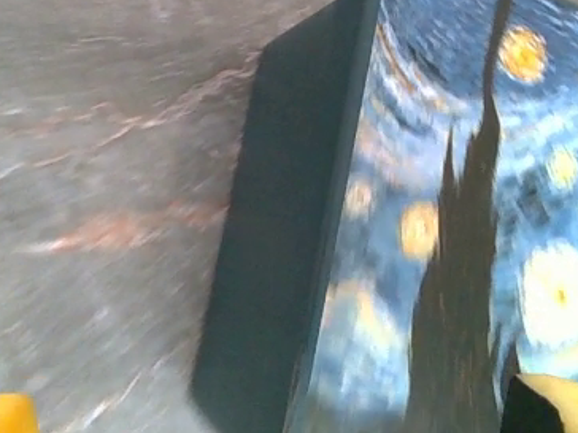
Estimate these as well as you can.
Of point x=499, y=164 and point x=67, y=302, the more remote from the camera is point x=67, y=302.
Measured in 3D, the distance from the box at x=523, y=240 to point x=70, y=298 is 11.9 centimeters.
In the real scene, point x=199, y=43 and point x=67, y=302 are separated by 8.5 centimeters, point to point.
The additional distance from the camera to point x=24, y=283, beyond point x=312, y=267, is 4.5 centimeters.
